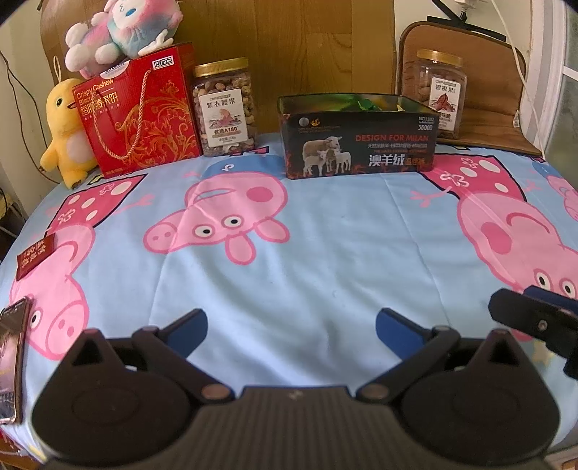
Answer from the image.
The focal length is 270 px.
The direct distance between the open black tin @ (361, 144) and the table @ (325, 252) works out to 15 centimetres.
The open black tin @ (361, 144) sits 29 centimetres from the camera.
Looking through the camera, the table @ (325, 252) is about 23 centimetres away.
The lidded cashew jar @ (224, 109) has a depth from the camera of 35 centimetres.
